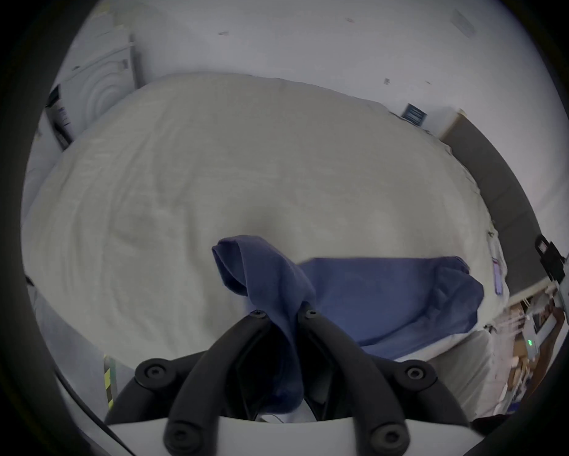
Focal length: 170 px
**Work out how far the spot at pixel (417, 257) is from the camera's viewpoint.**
Around 30.3 cm

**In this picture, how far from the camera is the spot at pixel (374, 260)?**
Around 28.1 cm

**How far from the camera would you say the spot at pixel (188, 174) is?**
Around 30.1 cm

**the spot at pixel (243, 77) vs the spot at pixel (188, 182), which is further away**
The spot at pixel (243, 77)

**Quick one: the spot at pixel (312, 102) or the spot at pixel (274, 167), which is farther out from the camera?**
The spot at pixel (312, 102)

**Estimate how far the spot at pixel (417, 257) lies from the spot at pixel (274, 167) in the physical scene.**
Around 36.5 cm

